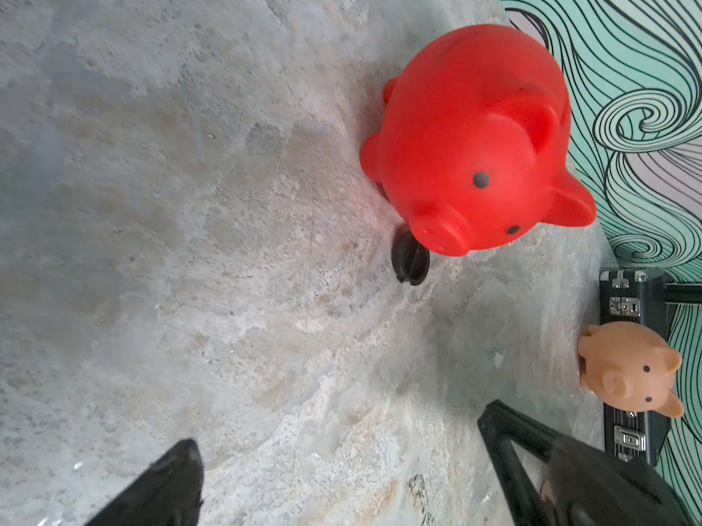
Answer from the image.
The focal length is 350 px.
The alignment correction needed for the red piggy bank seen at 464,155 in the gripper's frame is 4.1 cm to the right and 5.1 cm up.
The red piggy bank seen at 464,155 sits 12.0 cm from the gripper's fingertips.
